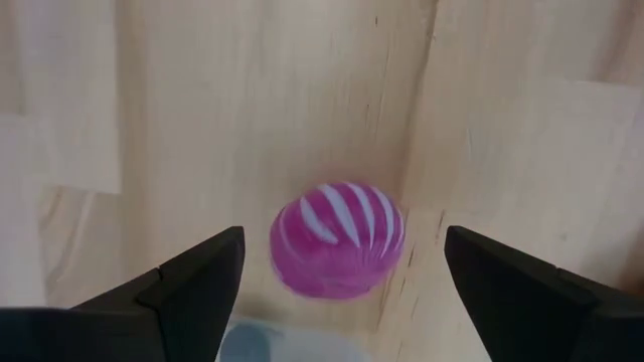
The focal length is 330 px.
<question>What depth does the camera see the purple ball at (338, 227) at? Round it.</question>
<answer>11 cm or so.</answer>
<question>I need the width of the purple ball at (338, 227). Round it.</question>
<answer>Around 5 cm across.</answer>
